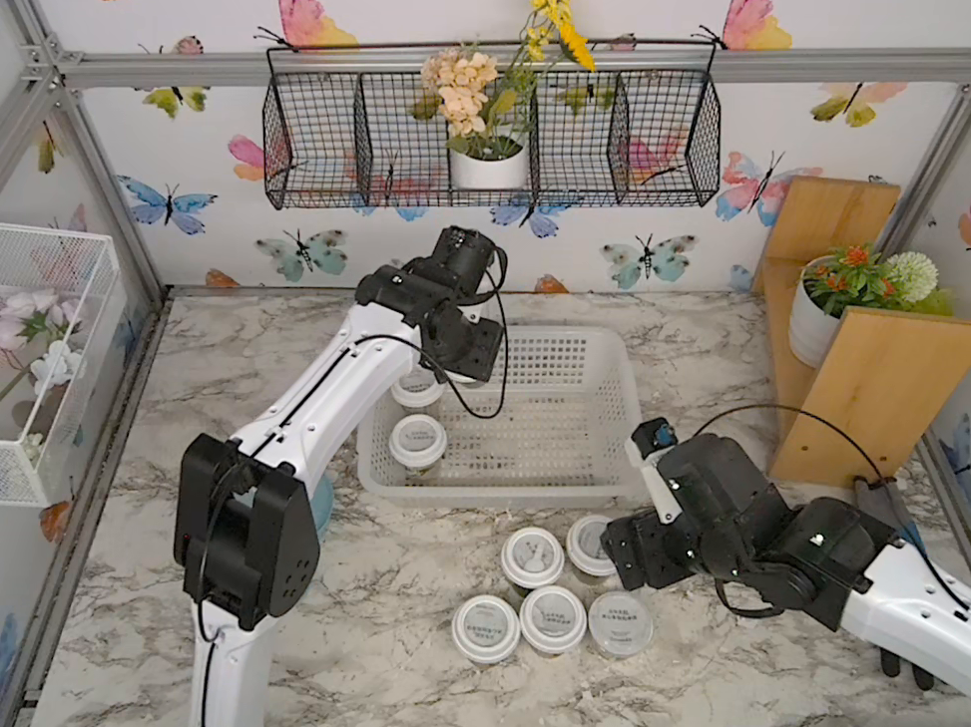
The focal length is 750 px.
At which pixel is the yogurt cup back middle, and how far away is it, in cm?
(530, 556), 87.1 cm
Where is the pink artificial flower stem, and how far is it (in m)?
(37, 332), 0.766 m
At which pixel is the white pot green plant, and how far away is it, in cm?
(827, 284), 94.3 cm
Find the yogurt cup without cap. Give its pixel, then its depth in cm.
(620, 623), 83.8 cm
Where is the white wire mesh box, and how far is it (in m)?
(1, 363), 0.750 m
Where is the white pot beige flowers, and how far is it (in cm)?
(483, 101), 83.8 cm
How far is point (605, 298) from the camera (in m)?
1.227
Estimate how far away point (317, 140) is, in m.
1.019
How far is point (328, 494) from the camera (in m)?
0.977
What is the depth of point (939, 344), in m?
0.808
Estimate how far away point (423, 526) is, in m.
0.969
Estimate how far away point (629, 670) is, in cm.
85.7
